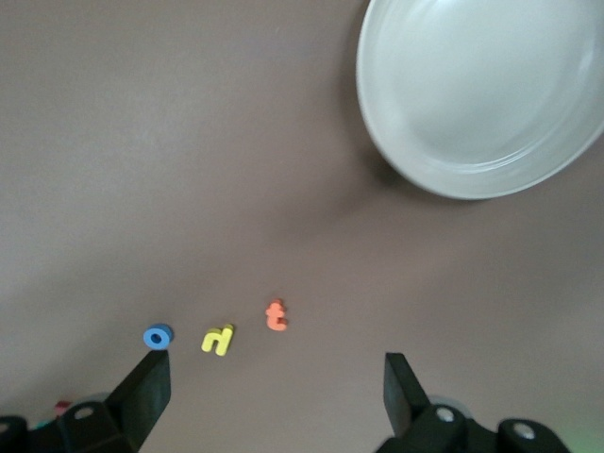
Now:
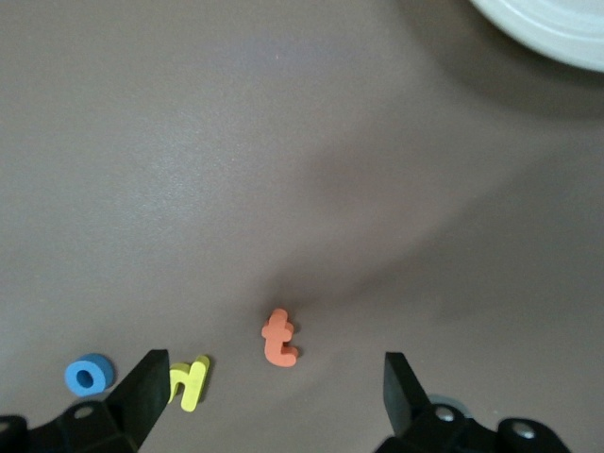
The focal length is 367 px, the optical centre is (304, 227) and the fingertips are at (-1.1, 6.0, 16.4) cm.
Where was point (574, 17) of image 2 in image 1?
[431, 157]
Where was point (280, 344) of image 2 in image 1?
[276, 318]
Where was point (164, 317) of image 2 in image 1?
[204, 302]
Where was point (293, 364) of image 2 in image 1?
[284, 329]
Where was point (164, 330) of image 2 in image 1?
[203, 308]
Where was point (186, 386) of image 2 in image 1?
[219, 341]
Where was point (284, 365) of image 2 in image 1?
[278, 330]
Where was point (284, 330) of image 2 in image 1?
[279, 311]
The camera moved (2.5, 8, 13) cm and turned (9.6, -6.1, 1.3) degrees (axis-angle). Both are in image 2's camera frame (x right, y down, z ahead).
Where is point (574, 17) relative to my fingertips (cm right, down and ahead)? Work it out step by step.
Same point in image 1: (431, 157)
Lens distortion: small
Without the rotation = (431, 157) rotated by (-9.6, 6.1, -1.3) degrees = (473, 214)
Shift in y = 214 - 17 = 197 px
Pixels from centre = 214 - 227 = -13 px
Depth = (focal length × move down - pixels from centre × move ahead) / shift = (367 × 8 - (-13) × 13) / 197 = (2936 - (-169)) / 197 = 3105 / 197 = 15.8 cm
Right of the camera ≈ 11.7 cm
Down from the camera ≈ -9.2 cm
From the fingertips = (right, down, depth) - fingertips = (11.7, -9.2, 15.8) - (-1.1, 6.0, 16.4) = (12.8, -15.2, -0.6) cm
Between the fingers? no
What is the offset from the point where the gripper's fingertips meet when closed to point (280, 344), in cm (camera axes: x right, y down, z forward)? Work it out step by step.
Same point in image 1: (276, 318)
Lens distortion: small
Without the rotation = (276, 318) rotated by (-9.6, 6.1, -1.3) degrees = (318, 387)
Shift in y = 387 - 344 = 43 px
Pixels from centre = 387 - 227 = 160 px
Depth = (focal length × move down - pixels from centre × move ahead) / shift = (367 × 8 - 160 × 13) / 43 = (2936 - 2080) / 43 = 856 / 43 = 19.9 cm
Right of the camera = (x - centre x) × depth / focal length = (280 - 304) × 19.9 / 367 = -1.3 cm
Down from the camera = (y - centre y) × depth / focal length = (344 - 227) × 19.9 / 367 = 6.3 cm
From the fingertips = (right, down, depth) - fingertips = (-1.3, 6.3, 19.9) - (-1.1, 6.0, 16.4) = (-0.2, 0.3, 3.5) cm
Between the fingers? no
